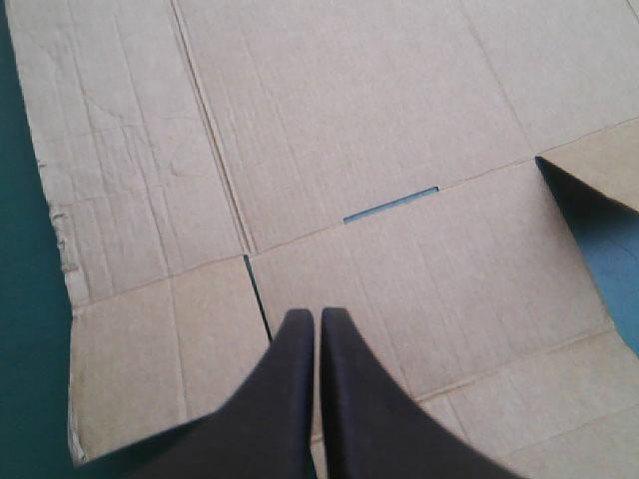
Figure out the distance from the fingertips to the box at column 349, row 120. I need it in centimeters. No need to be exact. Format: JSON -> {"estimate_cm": 18}
